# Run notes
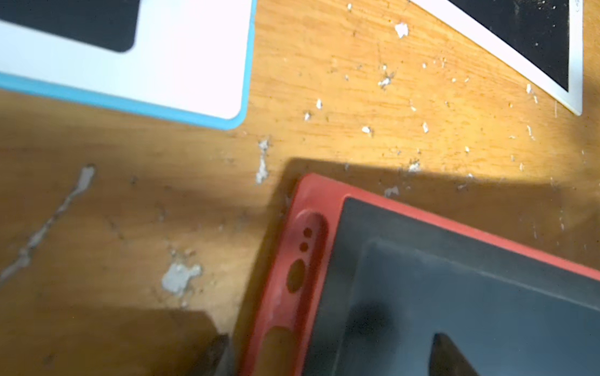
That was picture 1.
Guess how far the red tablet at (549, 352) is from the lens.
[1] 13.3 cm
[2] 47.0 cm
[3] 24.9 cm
[1]
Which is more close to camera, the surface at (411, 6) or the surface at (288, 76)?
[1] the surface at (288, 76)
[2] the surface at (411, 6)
[1]
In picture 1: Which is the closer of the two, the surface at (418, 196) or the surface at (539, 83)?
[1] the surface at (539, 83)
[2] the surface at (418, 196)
[2]
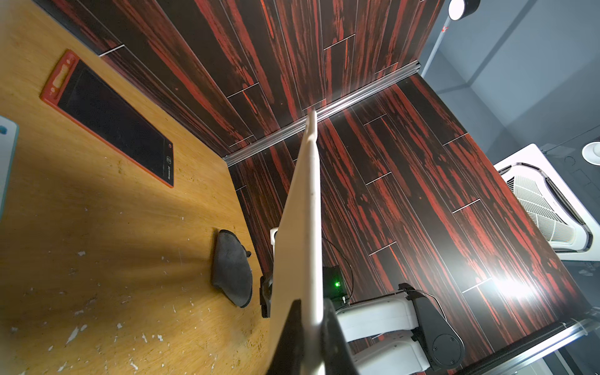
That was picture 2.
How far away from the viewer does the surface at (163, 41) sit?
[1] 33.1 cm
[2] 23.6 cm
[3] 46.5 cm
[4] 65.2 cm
[3]
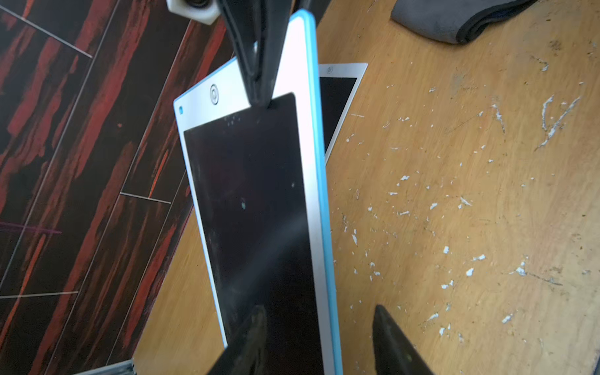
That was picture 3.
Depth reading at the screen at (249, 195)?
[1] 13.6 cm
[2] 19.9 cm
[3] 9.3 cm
[1]
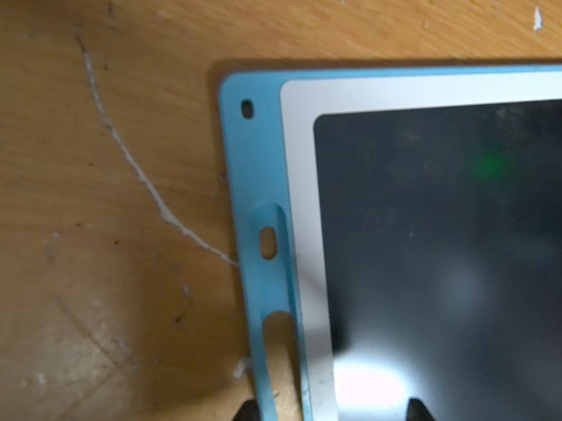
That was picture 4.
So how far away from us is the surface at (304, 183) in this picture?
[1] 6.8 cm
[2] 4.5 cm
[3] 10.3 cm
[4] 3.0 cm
[3]
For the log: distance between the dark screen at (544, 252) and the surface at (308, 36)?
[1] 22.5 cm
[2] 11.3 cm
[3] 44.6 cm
[2]
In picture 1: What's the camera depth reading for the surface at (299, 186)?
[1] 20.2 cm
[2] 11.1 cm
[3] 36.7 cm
[2]
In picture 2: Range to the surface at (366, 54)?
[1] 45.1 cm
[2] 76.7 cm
[2]
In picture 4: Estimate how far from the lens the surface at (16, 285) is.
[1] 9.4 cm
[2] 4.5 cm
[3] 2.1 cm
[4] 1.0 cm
[1]
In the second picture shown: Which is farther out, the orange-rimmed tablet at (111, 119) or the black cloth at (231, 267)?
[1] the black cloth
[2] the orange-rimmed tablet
[1]
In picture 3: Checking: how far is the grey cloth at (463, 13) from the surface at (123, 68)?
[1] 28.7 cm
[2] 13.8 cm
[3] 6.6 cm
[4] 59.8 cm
[4]
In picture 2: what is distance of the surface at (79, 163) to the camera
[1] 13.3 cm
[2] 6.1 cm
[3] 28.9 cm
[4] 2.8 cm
[3]
